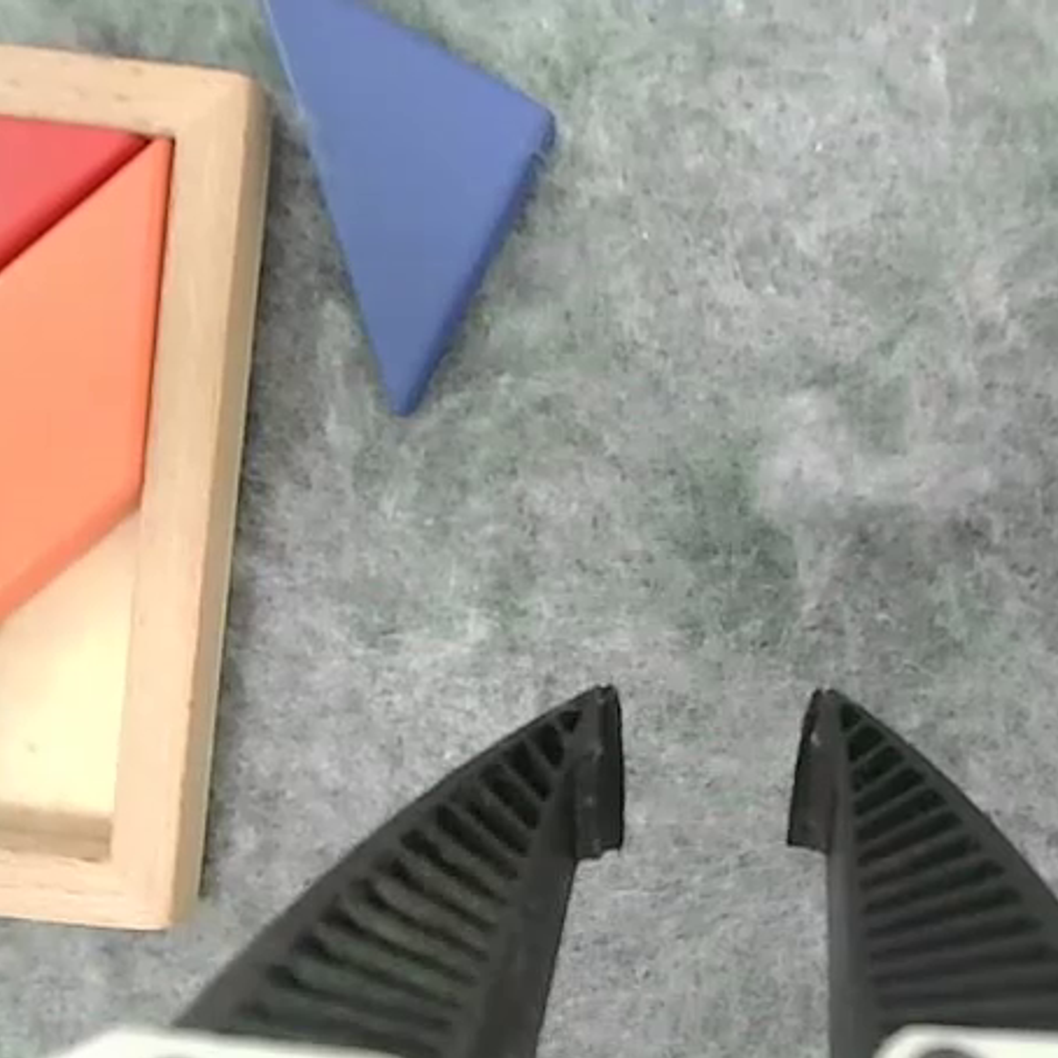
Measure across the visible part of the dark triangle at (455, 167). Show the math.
Actual size ≈ 3.4 cm
Edge pixels: (327, 210), (553, 136)
Size in pixels = √((553 - 327)² + (210 - 136)²) = 238 px
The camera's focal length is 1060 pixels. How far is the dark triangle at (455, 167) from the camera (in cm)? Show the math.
Distance = focal length · actual size / size in pixels = 1060 · 3.4 / 238 = 15.1 cm
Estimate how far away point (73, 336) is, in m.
0.149
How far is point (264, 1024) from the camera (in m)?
0.079
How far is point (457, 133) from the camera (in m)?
0.149
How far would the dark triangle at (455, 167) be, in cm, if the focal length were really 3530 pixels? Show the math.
Distance = focal length · actual size / size in pixels = 3530 · 3.4 / 238 = 50.4 cm
